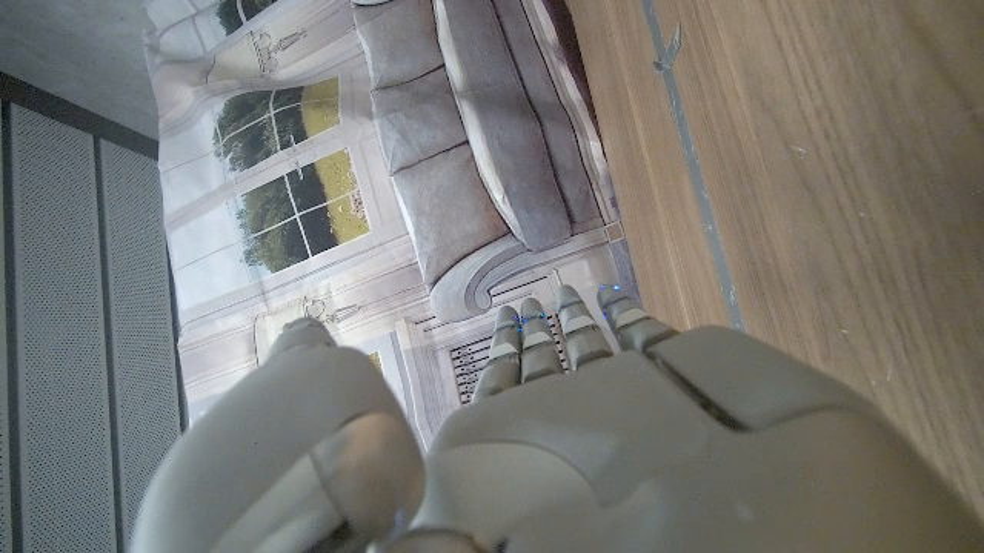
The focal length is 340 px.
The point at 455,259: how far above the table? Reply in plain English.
The point at 455,259 is 27.1 centimeters above the table.
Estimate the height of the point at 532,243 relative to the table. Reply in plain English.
The point at 532,243 is 14.3 centimeters above the table.
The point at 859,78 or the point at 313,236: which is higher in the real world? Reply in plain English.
The one that's higher is the point at 313,236.
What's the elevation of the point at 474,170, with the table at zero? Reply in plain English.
Measured up from the table, the point at 474,170 is at 21.0 centimeters.
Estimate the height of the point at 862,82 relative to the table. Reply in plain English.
Relative to the table, the height of the point at 862,82 is 0.0 centimeters.
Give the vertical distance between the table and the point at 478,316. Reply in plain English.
Relative to the table, the height of the point at 478,316 is 25.1 centimeters.
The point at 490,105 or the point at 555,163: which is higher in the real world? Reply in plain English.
The one that's higher is the point at 490,105.
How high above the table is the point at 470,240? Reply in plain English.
Measured up from the table, the point at 470,240 is at 23.9 centimeters.
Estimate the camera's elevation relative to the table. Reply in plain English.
The camera is 12.9 centimeters above the table.
